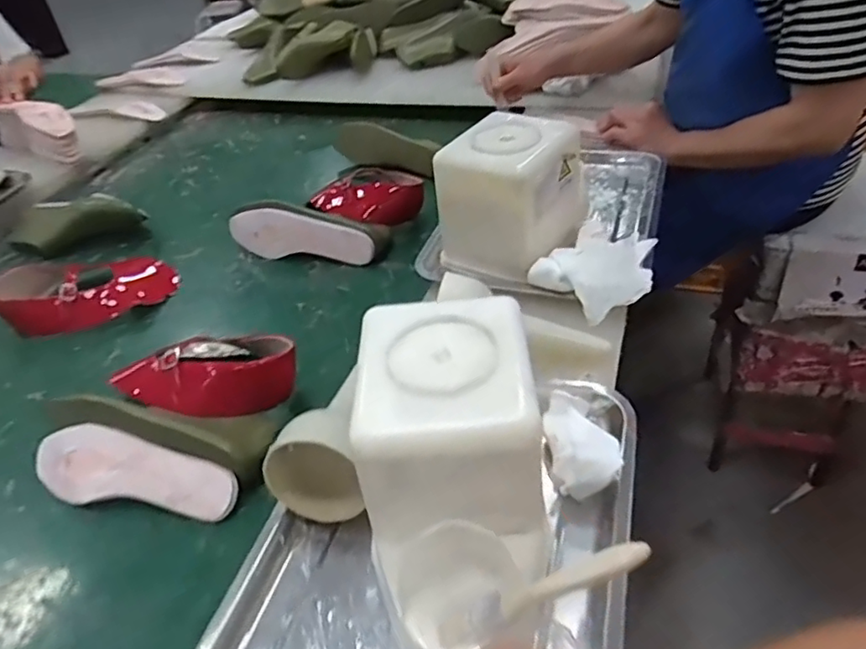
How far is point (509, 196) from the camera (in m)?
0.708
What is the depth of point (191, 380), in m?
0.647
